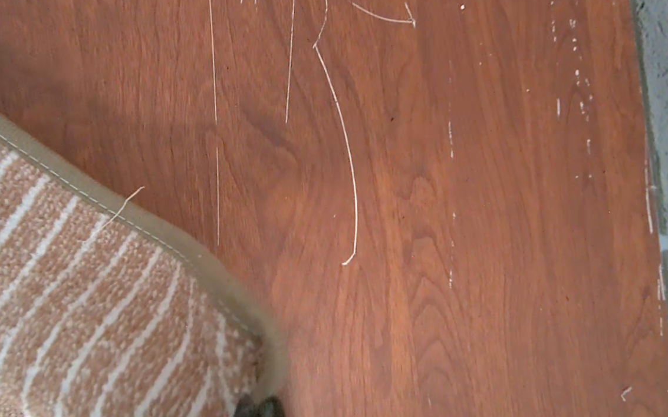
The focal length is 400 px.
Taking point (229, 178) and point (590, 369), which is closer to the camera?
point (229, 178)

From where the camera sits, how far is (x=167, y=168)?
18.4cm

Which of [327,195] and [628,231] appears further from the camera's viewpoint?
[628,231]

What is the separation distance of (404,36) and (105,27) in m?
0.167

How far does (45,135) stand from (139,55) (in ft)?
0.185

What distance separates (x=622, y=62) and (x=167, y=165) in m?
0.330

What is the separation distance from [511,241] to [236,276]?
179 mm

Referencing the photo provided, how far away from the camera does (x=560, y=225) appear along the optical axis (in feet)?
0.971

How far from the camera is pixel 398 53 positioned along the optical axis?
0.799 feet

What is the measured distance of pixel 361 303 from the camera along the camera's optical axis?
0.229 m

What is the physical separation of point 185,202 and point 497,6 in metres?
0.232

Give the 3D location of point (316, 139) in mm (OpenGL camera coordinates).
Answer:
(-11, 36, -219)

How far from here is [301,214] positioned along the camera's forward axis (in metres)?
0.214

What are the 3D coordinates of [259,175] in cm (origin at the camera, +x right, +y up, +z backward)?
(-4.0, 1.6, -20.5)

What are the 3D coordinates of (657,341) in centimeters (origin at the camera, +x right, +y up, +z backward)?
(22.9, -9.0, -33.5)

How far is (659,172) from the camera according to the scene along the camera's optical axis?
1.293 feet

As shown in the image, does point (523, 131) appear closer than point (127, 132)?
No

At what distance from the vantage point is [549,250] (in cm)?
29.1

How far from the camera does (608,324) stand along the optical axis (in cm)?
31.4

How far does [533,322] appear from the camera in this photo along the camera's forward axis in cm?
28.4

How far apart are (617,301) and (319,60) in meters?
0.262

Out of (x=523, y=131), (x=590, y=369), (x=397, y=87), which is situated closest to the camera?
(x=397, y=87)

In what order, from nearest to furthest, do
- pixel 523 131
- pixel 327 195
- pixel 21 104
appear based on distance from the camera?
pixel 21 104 < pixel 327 195 < pixel 523 131
